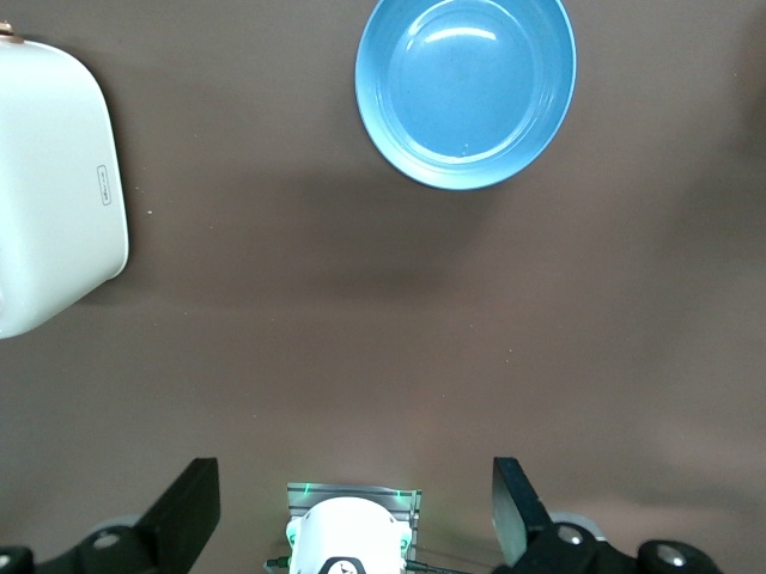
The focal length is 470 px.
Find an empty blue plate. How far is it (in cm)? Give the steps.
Location: (467, 87)
Edge pixels: (356, 95), (572, 95)
Size in the image = 572 - 356 = 216 px
Actual size ≈ 19.7 cm
Distance = focal length * actual size / size in the image = 470 * 19.7 / 216 = 42.9 cm
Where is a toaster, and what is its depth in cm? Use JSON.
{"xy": [49, 203], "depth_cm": 37.1}
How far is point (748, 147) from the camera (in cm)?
46.2
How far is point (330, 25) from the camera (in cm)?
42.0
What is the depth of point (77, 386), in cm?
59.8
